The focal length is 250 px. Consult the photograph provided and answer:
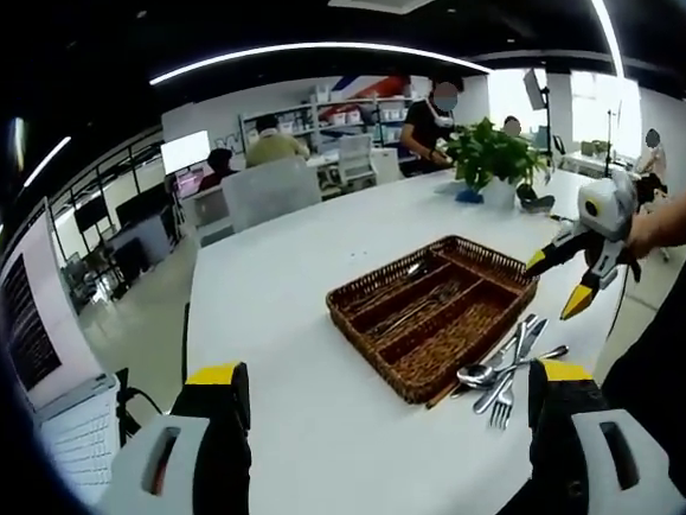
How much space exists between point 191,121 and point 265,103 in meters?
1.513

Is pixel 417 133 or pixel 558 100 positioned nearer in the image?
pixel 417 133

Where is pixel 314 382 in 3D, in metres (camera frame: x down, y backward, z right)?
(0.188, -0.345, -0.048)

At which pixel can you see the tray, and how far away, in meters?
[390,310], 0.433 meters

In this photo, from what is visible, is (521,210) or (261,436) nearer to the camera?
(261,436)

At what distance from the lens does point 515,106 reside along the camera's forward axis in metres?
3.816

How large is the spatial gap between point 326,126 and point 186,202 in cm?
371.9

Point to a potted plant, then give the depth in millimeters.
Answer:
(488, 157), 689 millimeters

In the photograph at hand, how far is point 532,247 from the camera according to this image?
1.748 ft

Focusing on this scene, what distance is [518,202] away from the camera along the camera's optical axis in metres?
0.818

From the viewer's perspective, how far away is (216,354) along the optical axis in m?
0.429

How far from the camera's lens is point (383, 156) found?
2.997 metres

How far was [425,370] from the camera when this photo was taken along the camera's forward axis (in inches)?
12.66

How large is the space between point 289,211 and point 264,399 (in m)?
1.008

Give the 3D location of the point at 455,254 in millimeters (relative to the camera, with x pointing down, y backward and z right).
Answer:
(-7, -567, 273)

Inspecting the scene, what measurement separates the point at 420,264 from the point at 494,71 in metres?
6.395

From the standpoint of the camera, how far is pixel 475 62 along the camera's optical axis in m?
3.782

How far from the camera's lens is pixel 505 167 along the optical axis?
677 mm

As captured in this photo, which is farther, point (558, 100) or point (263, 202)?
point (558, 100)
